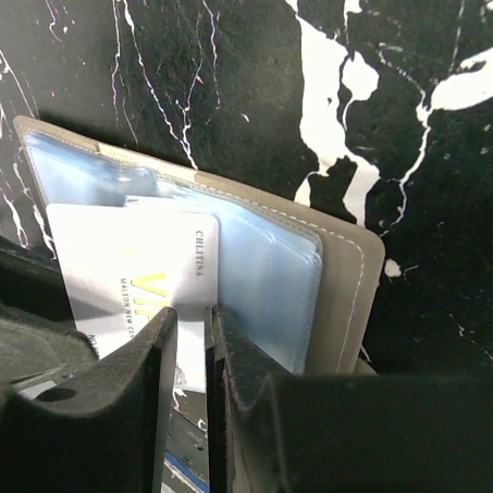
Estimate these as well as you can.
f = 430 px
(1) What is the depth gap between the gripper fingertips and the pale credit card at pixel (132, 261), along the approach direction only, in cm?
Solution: 0.9 cm ahead.
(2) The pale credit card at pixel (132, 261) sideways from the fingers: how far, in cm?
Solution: That's 1.9 cm left.
